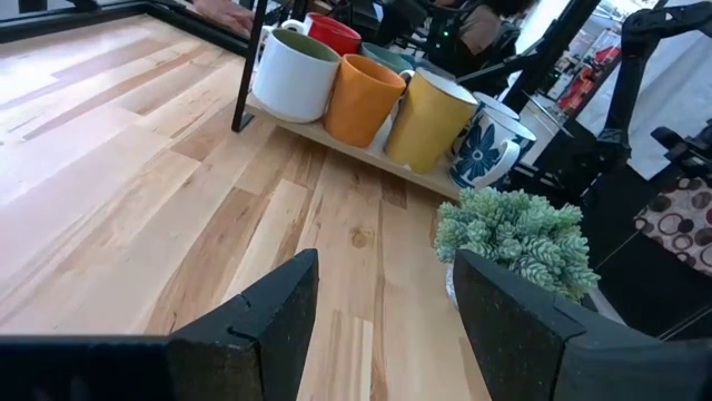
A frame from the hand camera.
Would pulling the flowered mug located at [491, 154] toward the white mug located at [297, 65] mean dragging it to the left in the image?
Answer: yes
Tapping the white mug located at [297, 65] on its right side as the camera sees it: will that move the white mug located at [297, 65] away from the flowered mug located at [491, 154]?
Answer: yes
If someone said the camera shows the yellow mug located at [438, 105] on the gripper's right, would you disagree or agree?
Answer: agree
